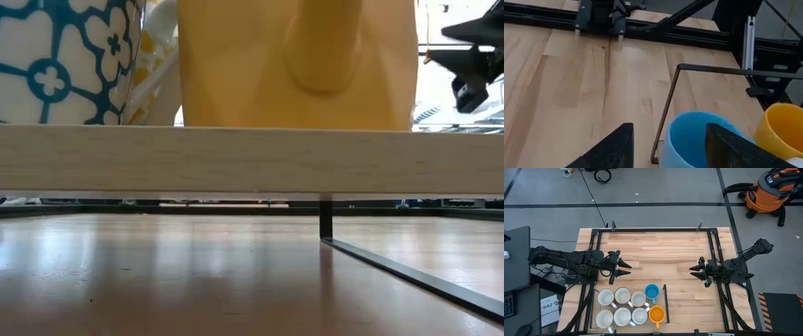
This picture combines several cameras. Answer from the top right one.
### Tell me the along-axis distance from the gripper's tips to the orange-yellow mug at (796,134). Give it in centimetres. Round it.
22 centimeters

### In which direction and by how much should the end effector translate sideways to align with the orange-yellow mug at (796,134)? Give it in centimetres. Round it.
Right: 19 centimeters

